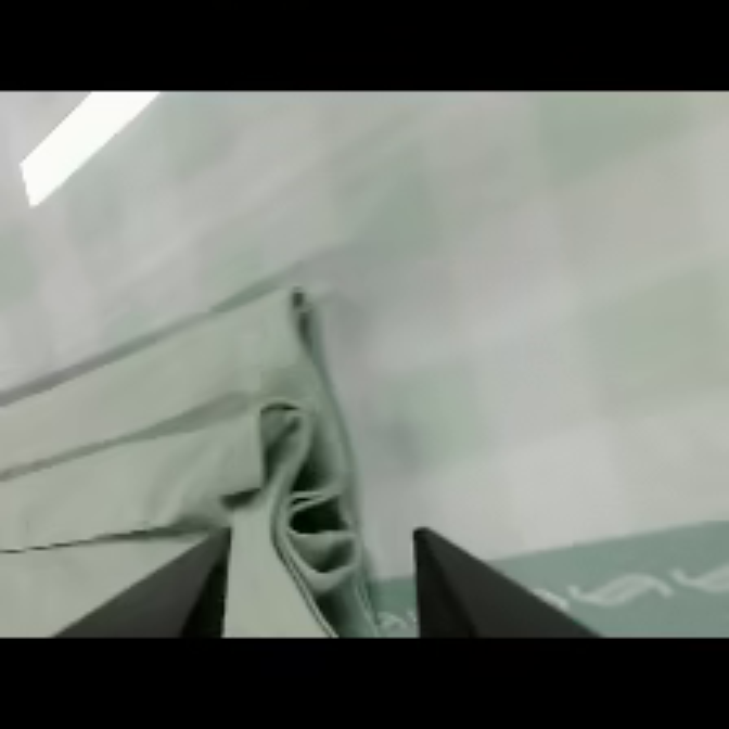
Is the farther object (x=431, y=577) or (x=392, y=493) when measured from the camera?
(x=392, y=493)

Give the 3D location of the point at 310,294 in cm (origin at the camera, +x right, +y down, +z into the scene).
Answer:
(-0.2, -4.8, 32.2)

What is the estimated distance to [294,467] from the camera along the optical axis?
0.33 m

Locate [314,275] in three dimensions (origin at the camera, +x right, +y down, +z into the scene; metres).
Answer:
(-0.001, -0.055, 0.318)

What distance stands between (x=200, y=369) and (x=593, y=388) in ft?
0.60

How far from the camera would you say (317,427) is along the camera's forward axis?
1.083ft

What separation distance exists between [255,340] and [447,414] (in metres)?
0.10

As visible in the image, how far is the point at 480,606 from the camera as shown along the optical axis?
0.14m

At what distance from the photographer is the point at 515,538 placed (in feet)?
0.94

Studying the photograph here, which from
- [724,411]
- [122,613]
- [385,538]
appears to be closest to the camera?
[122,613]

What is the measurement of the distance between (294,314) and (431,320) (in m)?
0.07

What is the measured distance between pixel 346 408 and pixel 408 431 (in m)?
0.03

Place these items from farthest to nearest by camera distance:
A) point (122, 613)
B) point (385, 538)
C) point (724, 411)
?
point (385, 538), point (724, 411), point (122, 613)

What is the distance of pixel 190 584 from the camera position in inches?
6.11

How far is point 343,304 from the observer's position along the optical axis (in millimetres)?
312

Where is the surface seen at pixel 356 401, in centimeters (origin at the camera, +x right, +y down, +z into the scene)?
(1.7, -0.1, 31.9)

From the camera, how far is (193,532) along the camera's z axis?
1.244 ft

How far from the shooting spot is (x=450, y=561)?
0.17 metres

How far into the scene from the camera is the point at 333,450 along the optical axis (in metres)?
0.33

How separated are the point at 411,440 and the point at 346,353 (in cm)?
4.6

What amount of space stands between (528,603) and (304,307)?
20.3 cm

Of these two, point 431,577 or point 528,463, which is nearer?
point 431,577

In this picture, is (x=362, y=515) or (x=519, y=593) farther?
(x=362, y=515)
